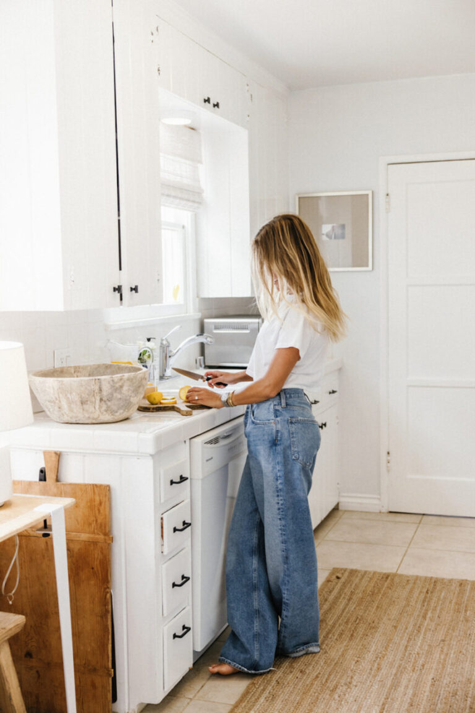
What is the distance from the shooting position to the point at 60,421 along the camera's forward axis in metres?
2.40

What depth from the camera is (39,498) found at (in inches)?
84.0

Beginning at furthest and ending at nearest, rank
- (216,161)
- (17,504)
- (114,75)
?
(216,161) → (114,75) → (17,504)

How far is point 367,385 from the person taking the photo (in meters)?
4.53

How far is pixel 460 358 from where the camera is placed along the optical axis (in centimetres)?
436

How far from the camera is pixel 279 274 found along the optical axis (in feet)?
8.61

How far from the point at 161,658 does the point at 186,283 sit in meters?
2.09

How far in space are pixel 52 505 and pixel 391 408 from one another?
2.84m

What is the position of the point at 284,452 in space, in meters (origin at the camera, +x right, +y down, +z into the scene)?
(0.16, 0.33, 2.59)

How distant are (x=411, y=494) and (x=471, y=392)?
712 millimetres

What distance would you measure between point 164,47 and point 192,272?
1291 mm

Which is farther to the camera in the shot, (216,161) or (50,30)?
(216,161)

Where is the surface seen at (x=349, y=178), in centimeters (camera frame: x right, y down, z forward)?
(66, -105, 447)

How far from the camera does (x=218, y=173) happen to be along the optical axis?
3.90 metres

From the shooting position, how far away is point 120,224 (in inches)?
105

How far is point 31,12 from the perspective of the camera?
2.29m

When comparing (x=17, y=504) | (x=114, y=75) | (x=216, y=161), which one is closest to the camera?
(x=17, y=504)

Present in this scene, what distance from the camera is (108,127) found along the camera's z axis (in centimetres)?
258

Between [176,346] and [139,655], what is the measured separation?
1.72m

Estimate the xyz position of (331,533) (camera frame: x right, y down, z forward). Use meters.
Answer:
(0.52, 0.98, 4.20)

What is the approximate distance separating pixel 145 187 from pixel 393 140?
2078 millimetres

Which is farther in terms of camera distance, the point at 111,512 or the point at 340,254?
the point at 340,254

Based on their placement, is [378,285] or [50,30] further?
[378,285]
